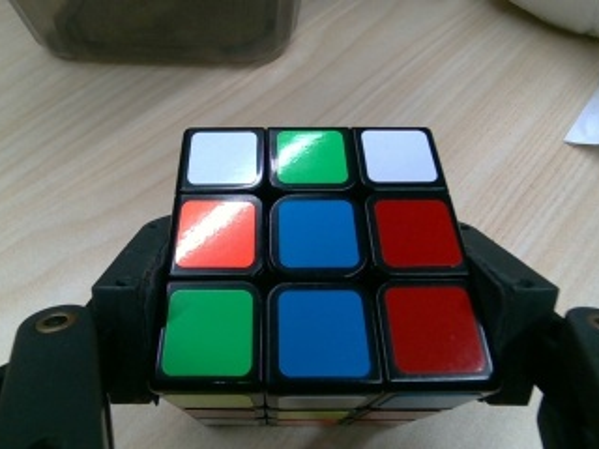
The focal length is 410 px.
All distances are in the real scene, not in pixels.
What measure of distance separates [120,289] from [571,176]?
0.552 ft

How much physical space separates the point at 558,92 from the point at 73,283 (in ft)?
0.70

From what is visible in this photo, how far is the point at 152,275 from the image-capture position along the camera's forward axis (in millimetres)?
69

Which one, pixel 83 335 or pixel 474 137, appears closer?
pixel 83 335

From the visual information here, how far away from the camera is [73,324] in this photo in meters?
0.06

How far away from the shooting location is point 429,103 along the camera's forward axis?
0.18m

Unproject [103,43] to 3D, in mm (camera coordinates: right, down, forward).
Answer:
(-89, -82, 179)

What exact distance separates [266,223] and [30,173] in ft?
0.42

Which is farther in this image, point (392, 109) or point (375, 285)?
point (392, 109)

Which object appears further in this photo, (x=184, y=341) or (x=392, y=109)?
(x=392, y=109)

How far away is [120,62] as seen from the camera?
7.42 inches

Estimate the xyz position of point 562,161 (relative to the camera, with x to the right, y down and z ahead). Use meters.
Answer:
(0.103, -0.025, 0.166)

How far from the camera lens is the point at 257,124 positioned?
170 millimetres

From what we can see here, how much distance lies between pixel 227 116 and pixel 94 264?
3.18 inches

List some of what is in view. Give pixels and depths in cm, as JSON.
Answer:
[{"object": "cube", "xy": [321, 257], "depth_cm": 7.0}]

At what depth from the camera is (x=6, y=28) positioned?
200 mm

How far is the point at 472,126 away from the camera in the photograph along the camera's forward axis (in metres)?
0.17

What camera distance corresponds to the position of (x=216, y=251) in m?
0.07
